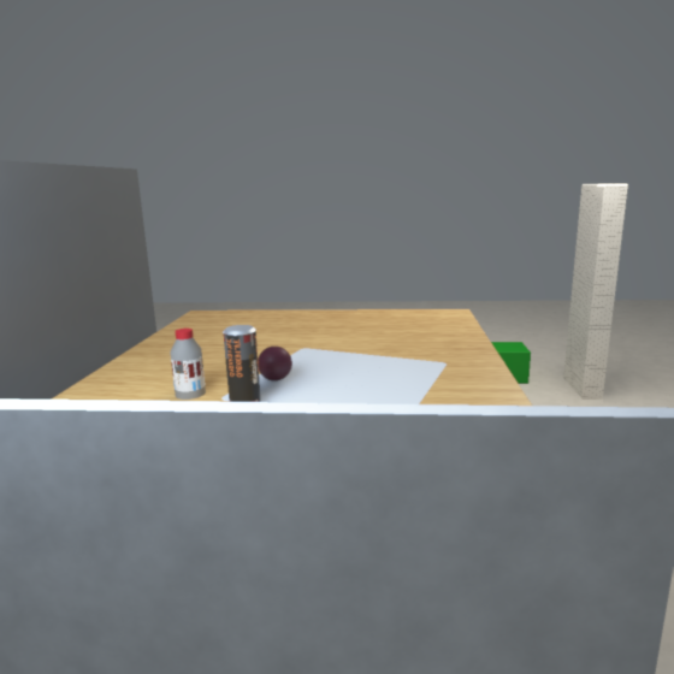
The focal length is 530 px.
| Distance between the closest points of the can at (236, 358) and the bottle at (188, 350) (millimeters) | 67 |
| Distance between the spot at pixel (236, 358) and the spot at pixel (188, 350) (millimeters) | 111 |
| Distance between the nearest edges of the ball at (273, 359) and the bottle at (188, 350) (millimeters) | 100 |
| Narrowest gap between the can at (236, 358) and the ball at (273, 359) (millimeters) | 62 |
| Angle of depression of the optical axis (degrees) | 16 |
